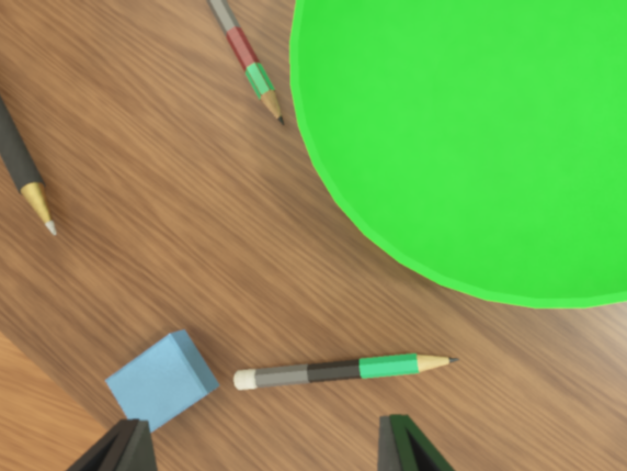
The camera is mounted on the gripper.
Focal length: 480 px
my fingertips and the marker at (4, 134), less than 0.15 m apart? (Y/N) N
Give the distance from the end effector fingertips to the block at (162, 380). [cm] About 13.0 cm straight-line.
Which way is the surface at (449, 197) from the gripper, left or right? Hmm, right.
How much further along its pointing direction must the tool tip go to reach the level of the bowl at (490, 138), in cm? The bowl at (490, 138): 13.0 cm.
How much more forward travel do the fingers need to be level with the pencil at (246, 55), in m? Estimated 0.163 m.
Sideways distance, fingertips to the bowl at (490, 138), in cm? Roughly 8.6 cm to the right.
